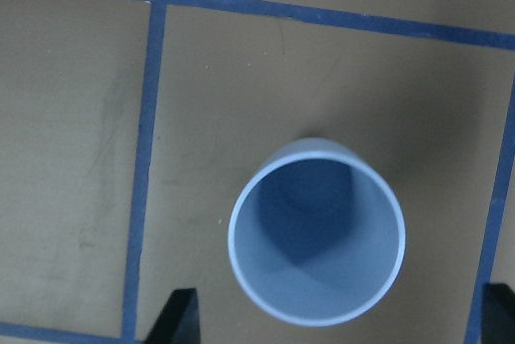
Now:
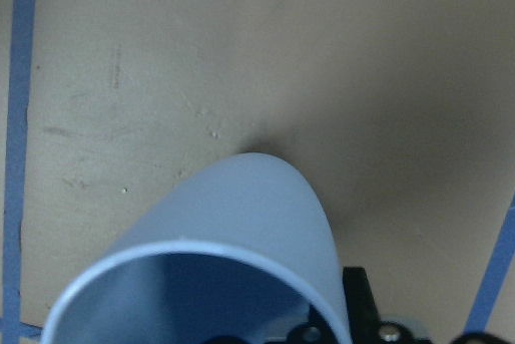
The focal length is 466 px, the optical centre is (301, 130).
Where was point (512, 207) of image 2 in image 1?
[492, 200]
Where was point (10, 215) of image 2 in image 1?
[132, 251]
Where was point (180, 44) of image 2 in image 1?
[259, 112]
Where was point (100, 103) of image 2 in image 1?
[203, 158]
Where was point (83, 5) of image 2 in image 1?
[191, 92]
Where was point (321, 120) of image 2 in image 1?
[358, 154]
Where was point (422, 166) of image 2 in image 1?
[430, 178]
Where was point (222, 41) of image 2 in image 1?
[288, 107]
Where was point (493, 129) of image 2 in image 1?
[473, 148]
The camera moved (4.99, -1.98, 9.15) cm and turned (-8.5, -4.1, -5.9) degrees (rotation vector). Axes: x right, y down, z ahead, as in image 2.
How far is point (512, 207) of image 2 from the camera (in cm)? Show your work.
Match in image 1: (492, 200)
Lens distortion: small
Corrected for the turn = (492, 200) rotated by (8.5, 4.1, 5.9) degrees = (524, 153)
Parallax in y = 153 - 207 = -54 px
Pixels from centre = 153 - 130 = 23 px
Depth = (focal length * move down - pixels from centre * move ahead) / parallax = (466 * (-1.98) - 23 * 9.15) / (-54) = (-922.68 - 210.45) / (-54) = -1133.13 / (-54) = 21.0 cm
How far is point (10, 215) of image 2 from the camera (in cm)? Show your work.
Match in image 1: (132, 251)
Lens distortion: small
Corrected for the turn = (132, 251) rotated by (8.5, 4.1, 5.9) degrees = (165, 162)
Parallax in x = 165 - 10 = 155 px
Pixels from centre = 165 - 301 = -136 px
Depth = (focal length * move right - pixels from centre * move ahead) / parallax = (466 * 4.99 - (-136) * 9.15) / 155 = (2325.34 - (-1244.4)) / 155 = 3569.74 / 155 = 23.0 cm
